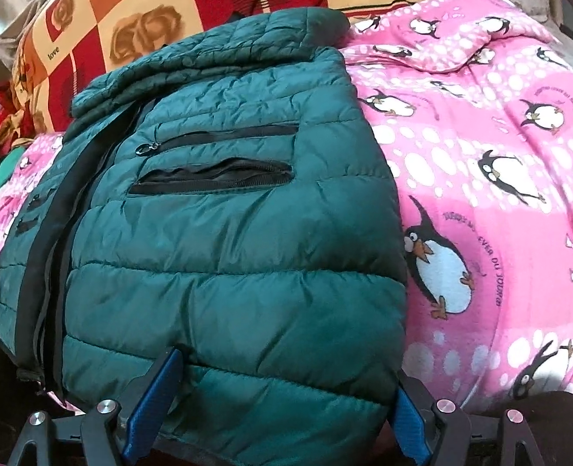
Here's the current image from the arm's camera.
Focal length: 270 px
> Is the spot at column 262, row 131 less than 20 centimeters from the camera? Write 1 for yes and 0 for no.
1
